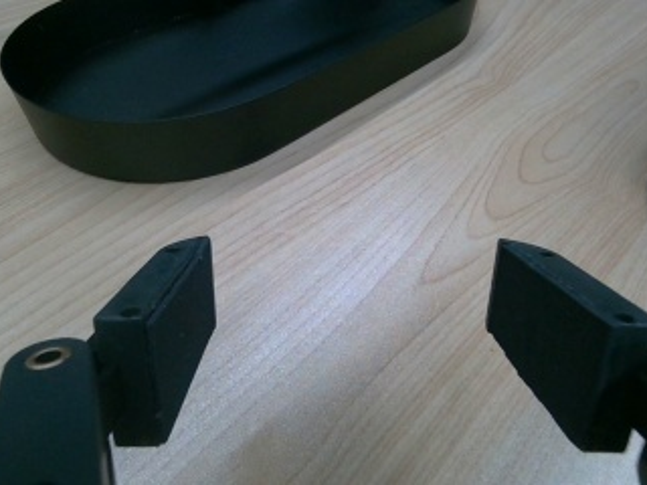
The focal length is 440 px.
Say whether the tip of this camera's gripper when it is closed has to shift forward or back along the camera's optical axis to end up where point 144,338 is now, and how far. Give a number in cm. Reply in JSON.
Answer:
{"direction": "back", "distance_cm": 4.8}

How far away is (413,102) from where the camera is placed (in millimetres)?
232

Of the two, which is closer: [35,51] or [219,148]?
[219,148]

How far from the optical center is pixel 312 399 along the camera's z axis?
0.423 feet

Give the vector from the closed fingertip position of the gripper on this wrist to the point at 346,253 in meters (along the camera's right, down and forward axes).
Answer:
(0.003, -0.003, 0.051)

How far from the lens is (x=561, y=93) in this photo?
0.789ft

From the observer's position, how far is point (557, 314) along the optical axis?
78 millimetres

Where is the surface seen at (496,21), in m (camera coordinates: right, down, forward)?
(0.118, -0.151, 0.301)

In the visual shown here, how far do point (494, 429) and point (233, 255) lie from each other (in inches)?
4.02

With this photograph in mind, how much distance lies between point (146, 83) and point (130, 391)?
210mm

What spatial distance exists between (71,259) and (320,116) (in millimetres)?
126

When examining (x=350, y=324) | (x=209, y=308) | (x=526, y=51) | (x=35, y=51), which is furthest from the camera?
(x=526, y=51)

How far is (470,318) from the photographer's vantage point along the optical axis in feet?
0.484

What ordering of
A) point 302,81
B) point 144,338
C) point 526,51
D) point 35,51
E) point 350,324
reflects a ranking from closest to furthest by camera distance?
point 144,338 → point 350,324 → point 302,81 → point 35,51 → point 526,51

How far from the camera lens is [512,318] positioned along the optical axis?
3.62 inches

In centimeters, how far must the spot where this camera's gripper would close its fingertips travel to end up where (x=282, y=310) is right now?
4.3

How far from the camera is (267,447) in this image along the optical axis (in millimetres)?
120

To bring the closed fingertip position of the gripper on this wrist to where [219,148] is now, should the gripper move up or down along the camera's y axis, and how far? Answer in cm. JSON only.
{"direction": "up", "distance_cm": 4.7}

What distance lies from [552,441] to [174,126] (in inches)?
6.45

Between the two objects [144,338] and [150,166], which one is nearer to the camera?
[144,338]

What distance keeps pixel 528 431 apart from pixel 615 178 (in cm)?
12.9

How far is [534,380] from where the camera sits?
85 millimetres

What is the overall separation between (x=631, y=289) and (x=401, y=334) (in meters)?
0.085

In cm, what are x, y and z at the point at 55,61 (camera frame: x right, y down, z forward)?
(-14.5, -9.8, 23.2)

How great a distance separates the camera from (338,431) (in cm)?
12.3

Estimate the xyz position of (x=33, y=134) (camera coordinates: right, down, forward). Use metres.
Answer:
(-0.142, -0.053, 0.209)

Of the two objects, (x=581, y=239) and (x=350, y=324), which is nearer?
(x=350, y=324)
